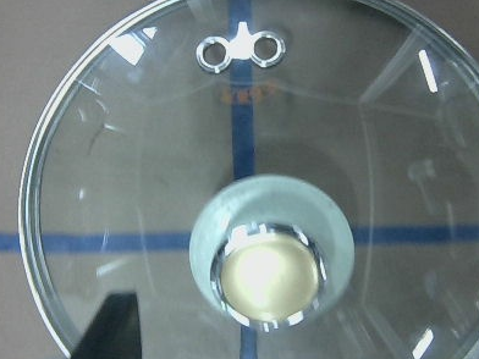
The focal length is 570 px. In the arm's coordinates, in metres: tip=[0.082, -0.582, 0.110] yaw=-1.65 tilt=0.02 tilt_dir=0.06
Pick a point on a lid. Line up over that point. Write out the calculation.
Lid: at (309, 290)
Going straight down, the gripper lands at: (303, 250)
Error right in the image ≈ 0.002 m
Error up in the image ≈ -0.015 m
Image right, in the arm's axes = (cos(yaw), sin(yaw)) = (cos(-1.65), sin(-1.65)) = (-0.079, -0.997)
Image up, in the arm's axes = (-sin(yaw), cos(yaw)) = (0.997, -0.079)
Move = error right · image right + error up · image up = 0.002 · (-0.079, -0.997) + (-0.015) · (0.997, -0.079) = (-0.015, -0.001) m
Goal = tip + move = (0.082, -0.582) + (-0.015, -0.001) = (0.067, -0.583) m
Distance to move = √((-0.015)² + (-0.001)²) = 0.015 m
Lined up before the move (within 0.02 m)? 0.015 < 0.02, so yes
